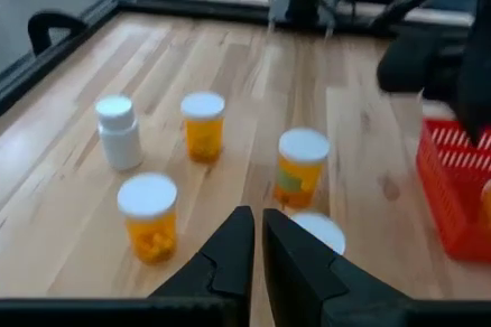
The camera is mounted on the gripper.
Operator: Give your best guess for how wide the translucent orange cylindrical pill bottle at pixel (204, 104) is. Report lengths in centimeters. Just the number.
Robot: 3.9
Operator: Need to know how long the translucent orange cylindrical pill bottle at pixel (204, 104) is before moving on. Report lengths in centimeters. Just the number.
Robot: 7.7
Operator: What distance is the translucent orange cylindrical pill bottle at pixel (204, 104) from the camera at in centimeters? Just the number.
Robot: 37.2
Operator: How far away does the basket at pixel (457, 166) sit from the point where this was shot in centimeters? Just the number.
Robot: 39.5
